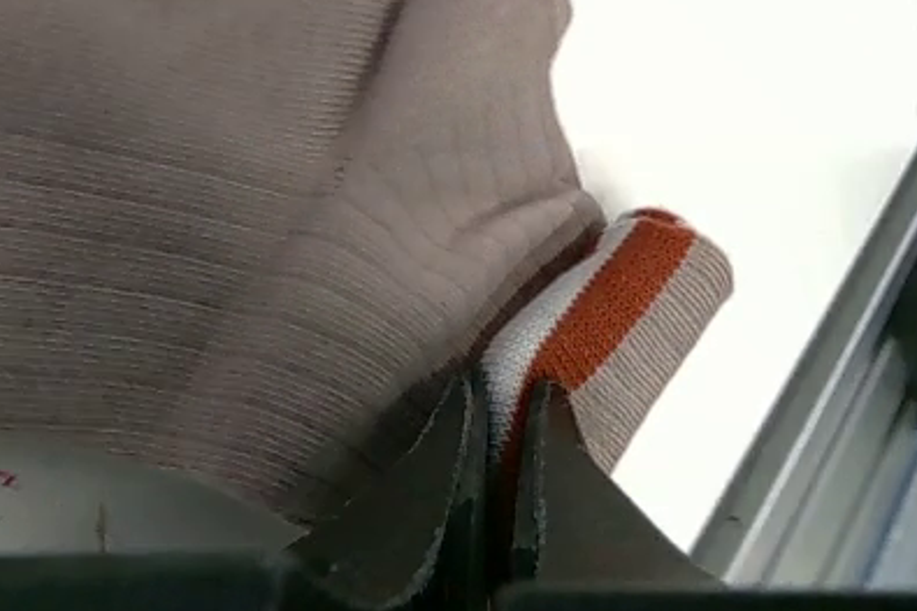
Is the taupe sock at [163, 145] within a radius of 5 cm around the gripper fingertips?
no

